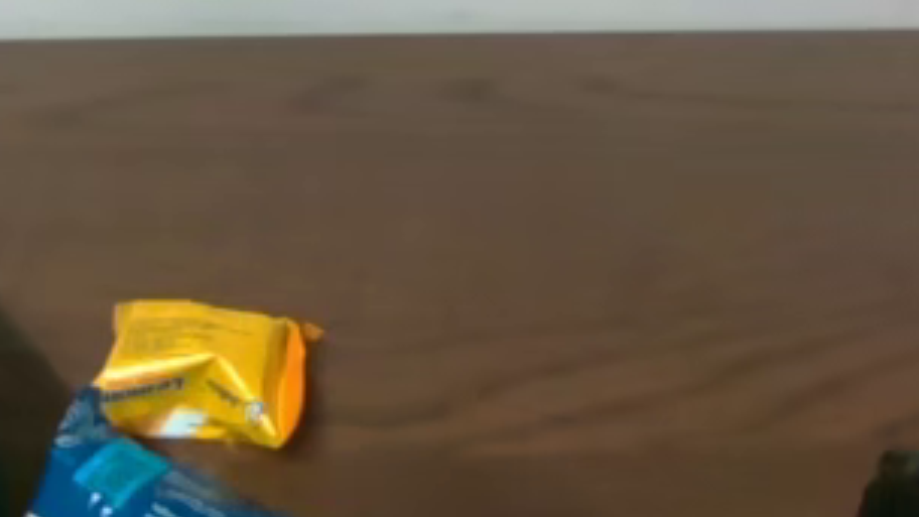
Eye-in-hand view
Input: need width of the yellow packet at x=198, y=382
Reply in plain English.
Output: The yellow packet at x=198, y=382 measures 4.1 cm across.
